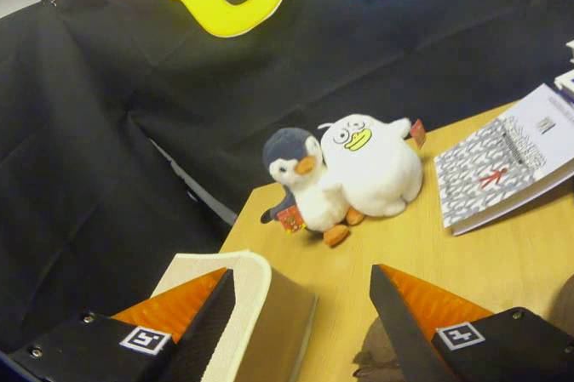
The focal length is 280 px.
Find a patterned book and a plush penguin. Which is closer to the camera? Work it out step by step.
Patterned book: at (535, 146), depth ≈ 25.9 cm
Plush penguin: at (375, 169), depth ≈ 40.2 cm
Comparison: 25.9 < 40.2
Closer: patterned book
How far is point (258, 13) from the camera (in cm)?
60.3
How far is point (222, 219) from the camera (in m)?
1.17
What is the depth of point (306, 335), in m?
0.33
